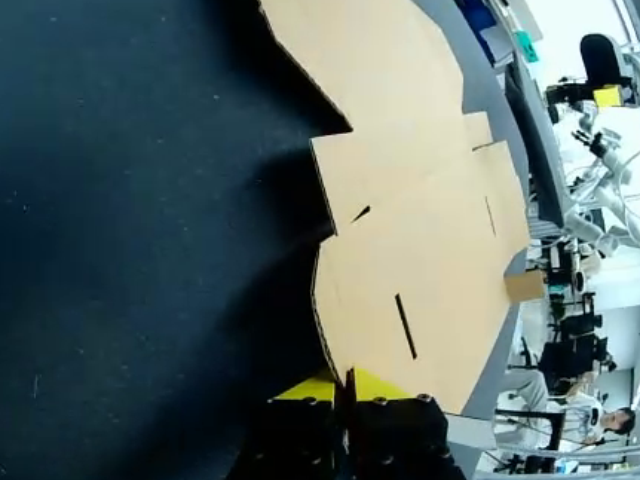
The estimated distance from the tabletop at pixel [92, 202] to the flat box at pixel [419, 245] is 6.2 inches.
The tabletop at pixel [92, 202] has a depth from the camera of 3.0 inches.
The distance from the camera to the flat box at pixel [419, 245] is 6.8 inches.
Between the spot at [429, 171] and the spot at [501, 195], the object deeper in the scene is the spot at [501, 195].
